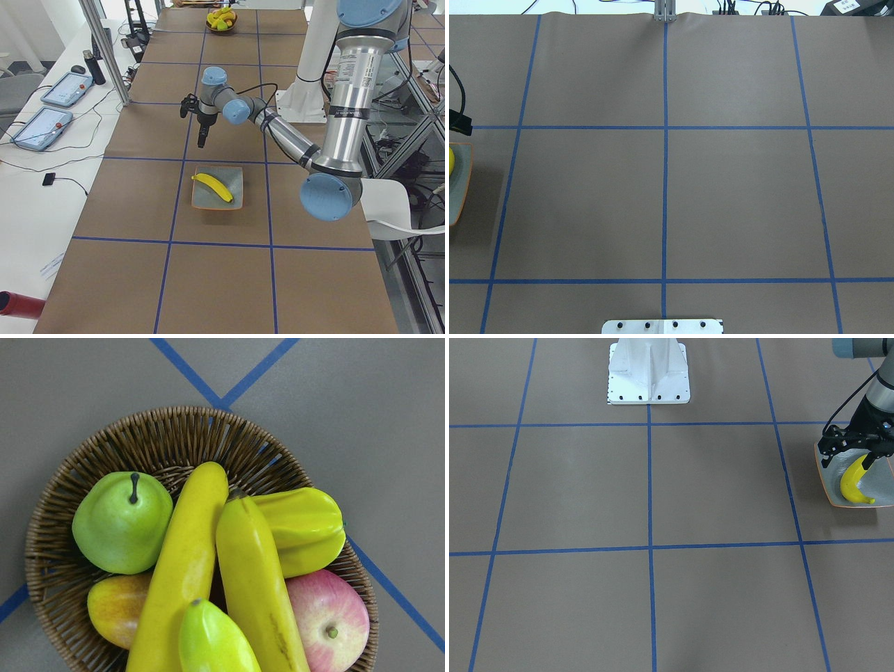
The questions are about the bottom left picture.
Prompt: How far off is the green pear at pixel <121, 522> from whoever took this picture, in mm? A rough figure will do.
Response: 200

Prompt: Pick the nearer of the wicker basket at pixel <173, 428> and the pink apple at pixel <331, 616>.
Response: pink apple

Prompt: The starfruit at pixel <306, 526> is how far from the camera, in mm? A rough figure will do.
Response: 213

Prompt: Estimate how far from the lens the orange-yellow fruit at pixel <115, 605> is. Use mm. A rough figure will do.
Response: 211

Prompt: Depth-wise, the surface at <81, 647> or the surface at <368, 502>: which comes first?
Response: surface at <81, 647>

